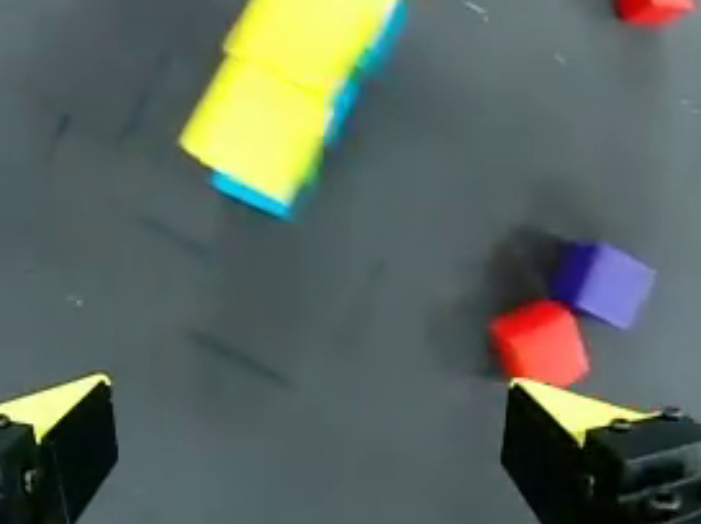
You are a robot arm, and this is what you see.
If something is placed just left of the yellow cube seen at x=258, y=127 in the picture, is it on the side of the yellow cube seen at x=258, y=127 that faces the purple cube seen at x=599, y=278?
No
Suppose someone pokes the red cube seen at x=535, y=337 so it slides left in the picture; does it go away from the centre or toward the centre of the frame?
Toward the centre
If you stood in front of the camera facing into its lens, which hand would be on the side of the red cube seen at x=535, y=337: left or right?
Left
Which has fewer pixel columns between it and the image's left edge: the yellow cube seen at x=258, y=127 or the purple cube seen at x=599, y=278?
The yellow cube
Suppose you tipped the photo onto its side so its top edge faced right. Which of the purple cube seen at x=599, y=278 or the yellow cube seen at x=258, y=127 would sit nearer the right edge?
The yellow cube
